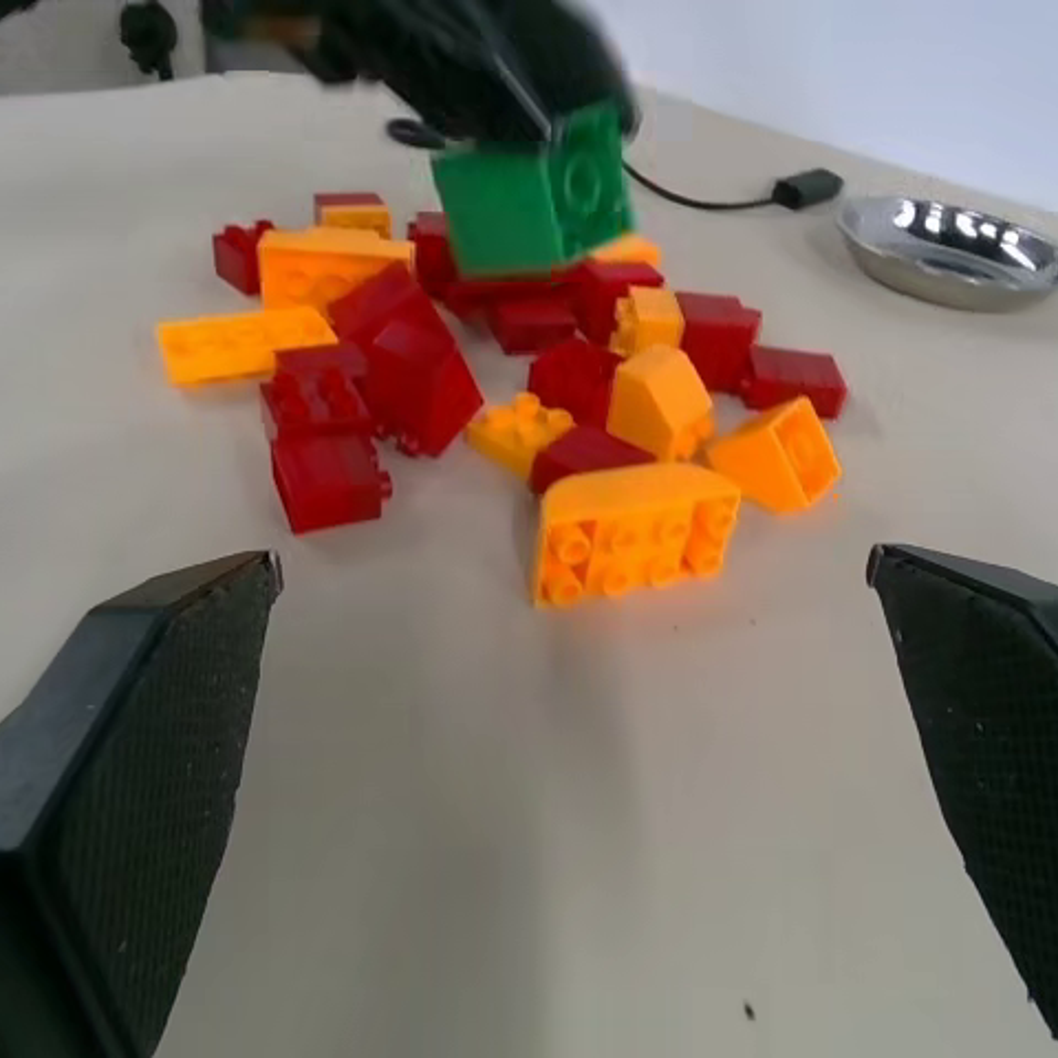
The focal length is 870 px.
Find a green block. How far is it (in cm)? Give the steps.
Location: (534, 197)
Edge pixels: (525, 150), (560, 267)
Size in the image = √((560 − 525)² + (267 − 150)²) = 122 px
Physical size ≈ 3.1 cm
Depth = focal length × physical size / size in the image = 870 × 3.1 / 122 = 22.1 cm
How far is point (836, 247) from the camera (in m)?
0.534
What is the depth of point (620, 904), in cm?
18.3
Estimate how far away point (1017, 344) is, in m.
0.442
